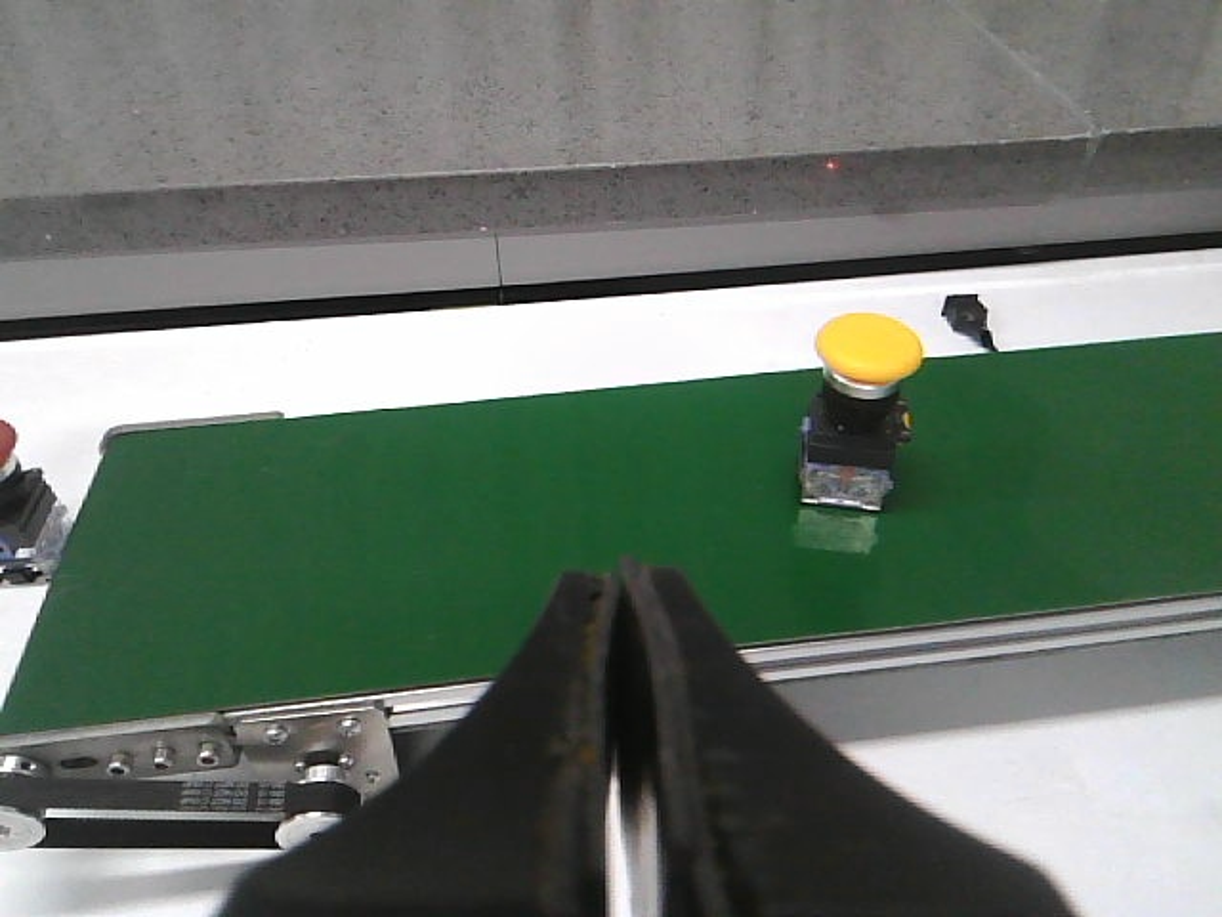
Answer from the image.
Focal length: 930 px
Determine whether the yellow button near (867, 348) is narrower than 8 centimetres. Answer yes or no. Yes.
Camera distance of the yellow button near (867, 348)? Approx. 13.5 inches.
